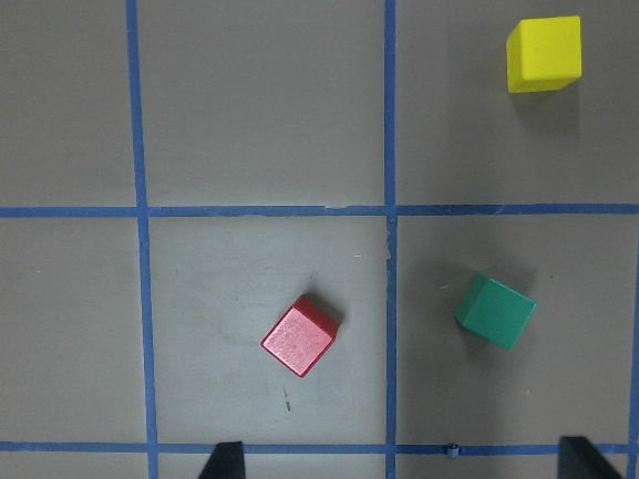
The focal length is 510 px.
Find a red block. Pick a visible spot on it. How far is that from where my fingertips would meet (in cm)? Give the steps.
Where the fingertips would meet: pixel (397, 450), depth ≈ 16.0 cm
Red block: pixel (306, 331), depth ≈ 45.1 cm
Forward = object depth − fingertip depth = 45.1 − 16.0 = 29.1 cm
Right of the fingertips ≈ -5.7 cm
Down from the fingertips ≈ 0.0 cm
Total distance = √(forward² + right² + down²) = √(29.1² + (-5.7)² + 0.0²) = 29.7 cm
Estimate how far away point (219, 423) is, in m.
0.52
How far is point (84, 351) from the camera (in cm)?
51.0
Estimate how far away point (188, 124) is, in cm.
48.4
